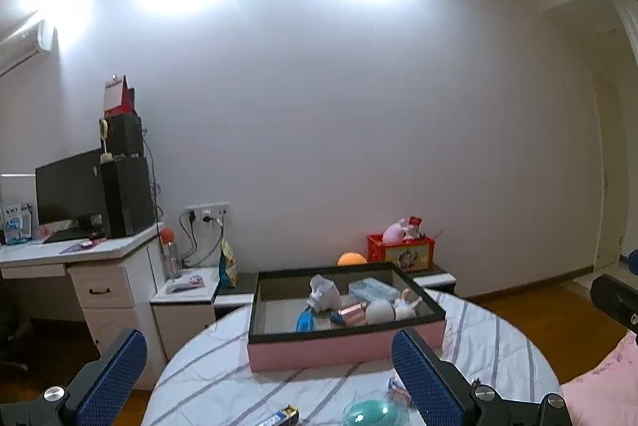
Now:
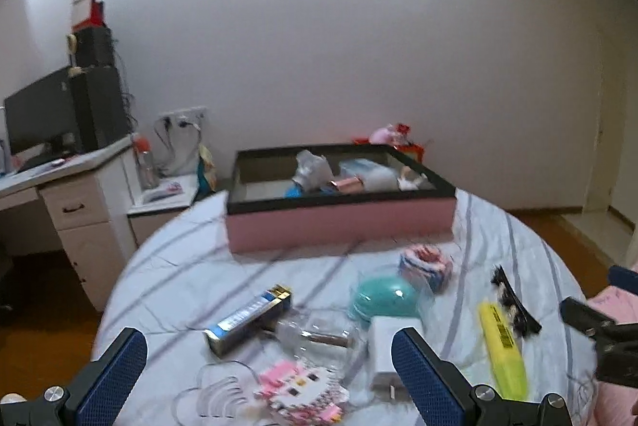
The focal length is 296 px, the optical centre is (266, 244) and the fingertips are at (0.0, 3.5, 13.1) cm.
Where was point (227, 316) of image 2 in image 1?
out of view
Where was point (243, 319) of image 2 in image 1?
out of view
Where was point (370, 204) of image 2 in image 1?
[369, 334]
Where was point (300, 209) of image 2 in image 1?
[309, 341]
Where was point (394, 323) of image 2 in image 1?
out of view
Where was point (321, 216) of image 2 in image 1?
[327, 345]
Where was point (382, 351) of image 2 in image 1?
out of view
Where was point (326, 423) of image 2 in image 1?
out of view
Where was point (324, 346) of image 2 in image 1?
out of view
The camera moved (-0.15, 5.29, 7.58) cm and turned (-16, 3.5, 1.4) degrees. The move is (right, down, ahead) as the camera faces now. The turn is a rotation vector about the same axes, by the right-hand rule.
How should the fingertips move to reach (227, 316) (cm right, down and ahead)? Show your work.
In image 1: out of view, so can't triangulate
Depth ≈ 21.8 cm
Right of the camera ≈ -3.0 cm
Down from the camera ≈ 5.4 cm
Offset = (right, down, depth) - fingertips = (-3.0, 5.4, 21.8) - (0.0, 3.5, 13.1) = (-3.0, 1.9, 8.7) cm
Is that point where the fingertips would close? no
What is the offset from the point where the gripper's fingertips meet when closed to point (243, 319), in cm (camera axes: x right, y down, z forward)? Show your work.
In image 1: out of view, so can't triangulate
Depth ≈ 21.6 cm
Right of the camera = (x - centre x) × depth / focal length = (243 - 266) × 21.6 / 296 = -1.7 cm
Down from the camera = (y - centre y) × depth / focal length = (319 - 244) × 21.6 / 296 = 5.5 cm
Offset = (right, down, depth) - fingertips = (-1.7, 5.5, 21.6) - (0.0, 3.5, 13.1) = (-1.7, 2.0, 8.5) cm
Is that point where the fingertips would close? no
